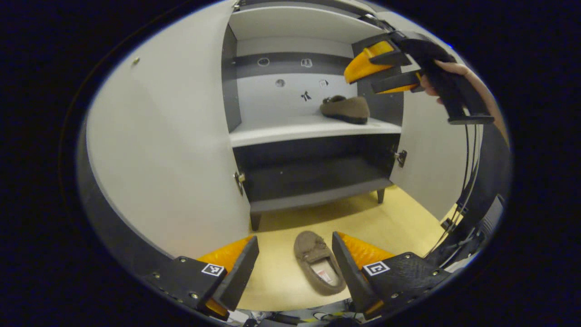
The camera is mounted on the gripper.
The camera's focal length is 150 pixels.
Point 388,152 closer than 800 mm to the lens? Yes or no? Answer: Yes.
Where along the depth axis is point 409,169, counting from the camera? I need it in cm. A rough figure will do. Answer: Roughly 33 cm.
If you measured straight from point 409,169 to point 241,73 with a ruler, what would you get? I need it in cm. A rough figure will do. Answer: Roughly 65 cm.
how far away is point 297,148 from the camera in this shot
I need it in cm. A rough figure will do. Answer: Roughly 57 cm.
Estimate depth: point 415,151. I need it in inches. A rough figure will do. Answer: Roughly 12 in.
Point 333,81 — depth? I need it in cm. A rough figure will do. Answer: Roughly 46 cm.
